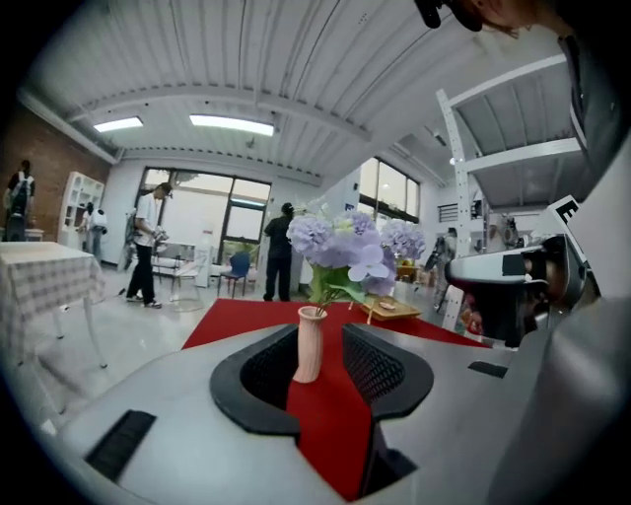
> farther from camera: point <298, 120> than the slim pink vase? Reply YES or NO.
YES.
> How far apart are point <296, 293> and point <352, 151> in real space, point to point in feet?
9.4 feet.
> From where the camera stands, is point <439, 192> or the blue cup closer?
Can't see any blue cup.
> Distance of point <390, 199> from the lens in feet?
15.8 feet.
